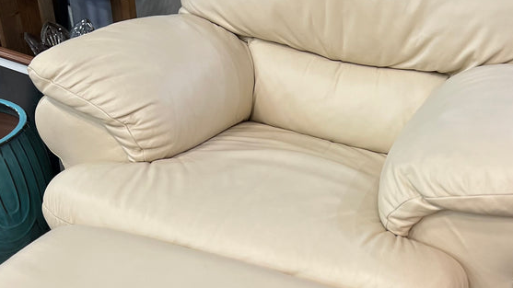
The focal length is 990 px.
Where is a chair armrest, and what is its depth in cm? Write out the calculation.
Location: (153, 82)
Opposite edges: (30, 76), (252, 86)
Size in the image = √((252 - 30)² + (86 - 76)²) = 222 px
Real size ≈ 39.4 cm
Distance = focal length · real size / size in the image = 990 · 39.4 / 222 = 175.7 cm
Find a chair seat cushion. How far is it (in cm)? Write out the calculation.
Location: (272, 216)
Opposite edges: (63, 172), (460, 267)
Size in the image = √((460 - 63)² + (267 - 172)²) = 408 px
Real size ≈ 67.5 cm
Distance = focal length · real size / size in the image = 990 · 67.5 / 408 = 163.8 cm
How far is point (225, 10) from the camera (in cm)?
191.3
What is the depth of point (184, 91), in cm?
176.7
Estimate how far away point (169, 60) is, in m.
1.769
